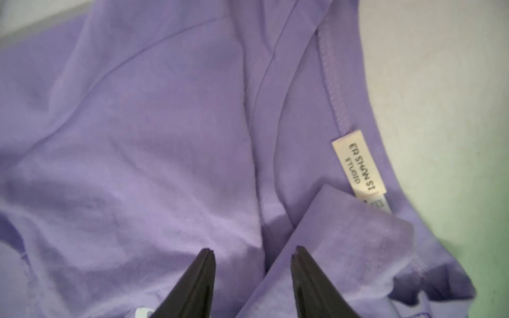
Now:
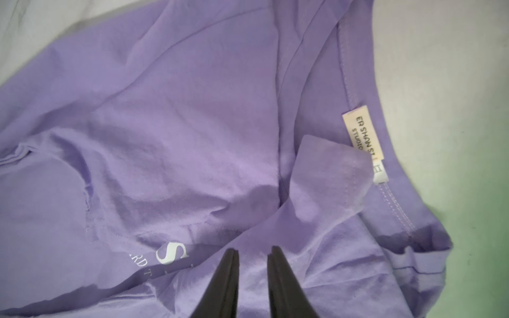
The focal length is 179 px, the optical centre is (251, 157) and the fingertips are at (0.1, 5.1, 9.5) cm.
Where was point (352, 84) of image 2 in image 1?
[340, 105]
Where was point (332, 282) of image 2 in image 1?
out of view
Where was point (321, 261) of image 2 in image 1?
out of view
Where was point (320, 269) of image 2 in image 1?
out of view
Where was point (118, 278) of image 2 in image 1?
out of view
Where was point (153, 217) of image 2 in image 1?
[106, 292]
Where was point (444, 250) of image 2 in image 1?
[466, 299]
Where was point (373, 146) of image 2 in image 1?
[373, 179]
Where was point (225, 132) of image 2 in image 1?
[189, 176]
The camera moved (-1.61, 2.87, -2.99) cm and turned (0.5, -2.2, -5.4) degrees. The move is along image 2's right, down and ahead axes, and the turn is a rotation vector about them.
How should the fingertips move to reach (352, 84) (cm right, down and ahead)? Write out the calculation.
Same point in image 1: (340, 105)
Lens distortion: small, but non-square pixels can throw off triangulation
Estimated depth ~ 13.4 cm
Right of the camera ~ 7.6 cm
Down from the camera ~ -5.1 cm
From the fingertips = (right, down, depth) - fingertips = (7.6, -5.1, 13.4) - (0.1, 5.1, 9.5) = (7.5, -10.2, 3.9) cm
Between the fingers? no
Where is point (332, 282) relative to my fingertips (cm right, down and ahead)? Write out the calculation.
Same point in image 1: out of view, so can't triangulate
Estimated depth ~ 15.6 cm
Right of the camera ~ 7.1 cm
Down from the camera ~ 10.2 cm
From the fingertips = (right, down, depth) - fingertips = (7.1, 10.2, 15.6) - (0.1, 5.1, 9.5) = (7.0, 5.1, 6.1) cm
Between the fingers? no
